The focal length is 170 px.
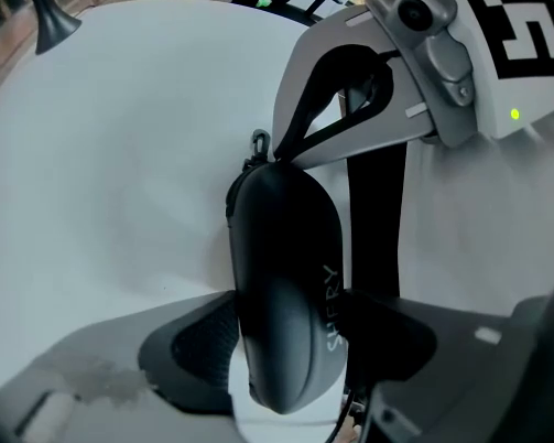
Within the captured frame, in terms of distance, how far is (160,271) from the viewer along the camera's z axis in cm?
11.4

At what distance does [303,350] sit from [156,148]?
6.82 inches

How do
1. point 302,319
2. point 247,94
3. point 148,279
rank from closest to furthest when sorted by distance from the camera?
point 302,319 < point 148,279 < point 247,94

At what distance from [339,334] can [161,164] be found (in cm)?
16.9

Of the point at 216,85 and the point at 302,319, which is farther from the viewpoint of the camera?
the point at 216,85

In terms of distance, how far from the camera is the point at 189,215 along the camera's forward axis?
12.2 centimetres

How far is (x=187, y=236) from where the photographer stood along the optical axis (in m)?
0.121

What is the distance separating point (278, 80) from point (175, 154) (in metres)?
0.136

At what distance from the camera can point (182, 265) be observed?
4.70 inches

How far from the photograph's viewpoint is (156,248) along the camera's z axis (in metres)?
0.113

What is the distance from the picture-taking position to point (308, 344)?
0.246ft

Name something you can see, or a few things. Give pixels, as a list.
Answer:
- black glasses case (283, 295)

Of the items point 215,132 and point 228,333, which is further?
point 215,132

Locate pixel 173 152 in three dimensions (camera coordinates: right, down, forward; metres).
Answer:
(-0.085, -0.055, 0.118)

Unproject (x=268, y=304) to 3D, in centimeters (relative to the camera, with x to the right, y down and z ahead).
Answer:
(-0.5, 4.1, 7.8)

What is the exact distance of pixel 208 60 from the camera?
0.408 ft

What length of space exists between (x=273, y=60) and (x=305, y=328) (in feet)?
0.843

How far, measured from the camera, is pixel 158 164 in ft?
0.373
